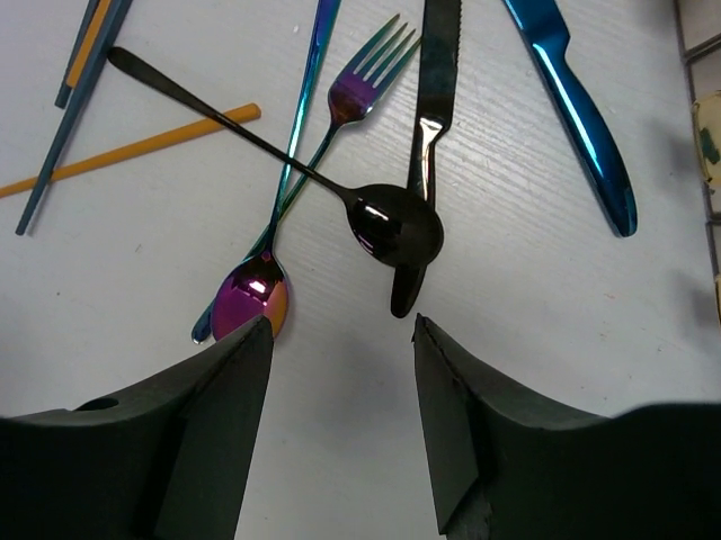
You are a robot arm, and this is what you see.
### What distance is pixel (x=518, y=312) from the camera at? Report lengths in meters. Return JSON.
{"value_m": 0.239}

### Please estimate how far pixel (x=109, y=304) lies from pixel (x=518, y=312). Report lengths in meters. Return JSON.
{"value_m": 0.241}

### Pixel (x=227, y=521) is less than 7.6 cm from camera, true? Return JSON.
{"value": false}

